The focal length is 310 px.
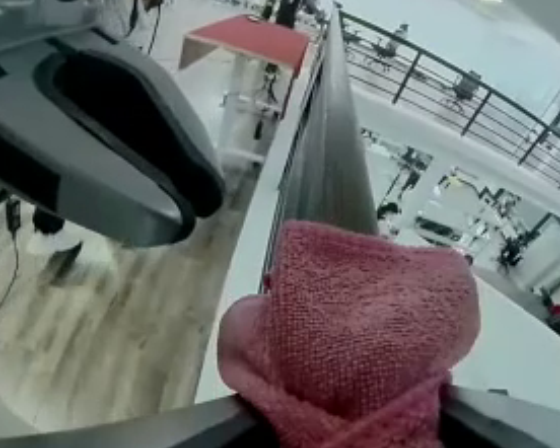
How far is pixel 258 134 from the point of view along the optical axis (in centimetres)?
259.4

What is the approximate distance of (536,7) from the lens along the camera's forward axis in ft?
9.08

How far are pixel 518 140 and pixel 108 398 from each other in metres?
6.38

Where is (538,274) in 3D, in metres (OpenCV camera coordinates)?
(6.923, 1.402, 6.452)

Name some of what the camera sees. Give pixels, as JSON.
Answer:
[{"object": "handrail", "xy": [325, 155]}, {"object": "cloth", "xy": [362, 369]}]

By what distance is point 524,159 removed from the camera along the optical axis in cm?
444.2

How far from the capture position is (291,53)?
183.1cm

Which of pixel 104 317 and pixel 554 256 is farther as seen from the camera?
pixel 554 256

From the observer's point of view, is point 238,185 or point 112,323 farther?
point 238,185

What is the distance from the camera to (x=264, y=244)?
160.9 centimetres

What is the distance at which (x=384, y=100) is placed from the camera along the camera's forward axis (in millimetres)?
4343

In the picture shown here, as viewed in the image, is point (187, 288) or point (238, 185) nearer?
point (187, 288)

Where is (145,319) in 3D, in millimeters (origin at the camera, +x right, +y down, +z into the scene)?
(-576, 392, 1274)

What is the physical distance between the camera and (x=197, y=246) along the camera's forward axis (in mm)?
1623

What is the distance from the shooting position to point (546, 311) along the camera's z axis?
599.1cm

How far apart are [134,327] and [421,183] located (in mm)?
5134

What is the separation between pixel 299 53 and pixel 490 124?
176.79 inches

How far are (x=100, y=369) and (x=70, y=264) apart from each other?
0.53m
